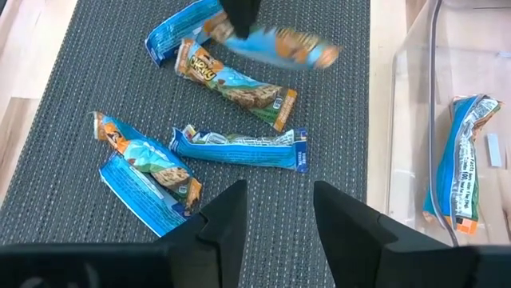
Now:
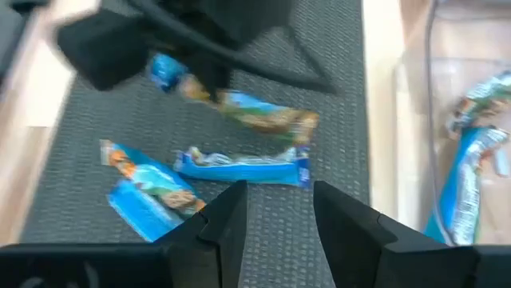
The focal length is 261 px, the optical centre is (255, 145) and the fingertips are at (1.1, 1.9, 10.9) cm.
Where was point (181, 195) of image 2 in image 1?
[174, 173]
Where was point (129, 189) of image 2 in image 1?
[120, 164]
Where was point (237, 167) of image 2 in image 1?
[233, 147]
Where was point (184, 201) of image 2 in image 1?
[177, 179]
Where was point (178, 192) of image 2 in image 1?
[171, 170]
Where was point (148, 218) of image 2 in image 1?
[139, 196]
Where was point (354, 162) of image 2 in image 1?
[351, 148]
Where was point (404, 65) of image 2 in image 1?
[406, 51]
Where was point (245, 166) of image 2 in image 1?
[241, 146]
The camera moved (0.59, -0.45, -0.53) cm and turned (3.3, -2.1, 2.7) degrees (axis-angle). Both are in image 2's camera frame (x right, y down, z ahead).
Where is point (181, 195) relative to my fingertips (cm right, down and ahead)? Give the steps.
Match in image 1: (174, 173)
Lens distortion: small
With the camera's turn undone = (174, 173) rotated by (-3.3, 2.1, -2.7) degrees = (186, 192)
Shift in x = 186 - 181 = 5 px, too small to triangulate
Estimated depth ≈ 23.8 cm
Right of the camera ≈ -6.9 cm
Down from the camera ≈ 4.5 cm
Offset = (right, down, depth) - fingertips = (-6.9, 4.5, 23.8) - (1.1, 1.9, 10.9) = (-8.0, 2.6, 12.9) cm
Is that point where the fingertips would close? no
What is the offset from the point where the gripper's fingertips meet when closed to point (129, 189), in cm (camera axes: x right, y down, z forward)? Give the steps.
Match in image 1: (120, 164)
Lens distortion: small
With the camera's turn undone = (120, 164) rotated by (-3.3, 2.1, -2.7) degrees = (132, 185)
Shift in y = 185 - 189 = -4 px, too small to triangulate
Estimated depth ≈ 25.3 cm
Right of the camera = (x - centre x) * depth / focal length = (129 - 255) * 25.3 / 261 = -12.2 cm
Down from the camera = (y - centre y) * depth / focal length = (189 - 145) * 25.3 / 261 = 4.3 cm
Offset = (right, down, depth) - fingertips = (-12.2, 4.3, 25.3) - (1.1, 1.9, 10.9) = (-13.3, 2.4, 14.4) cm
Is that point where the fingertips would close? no
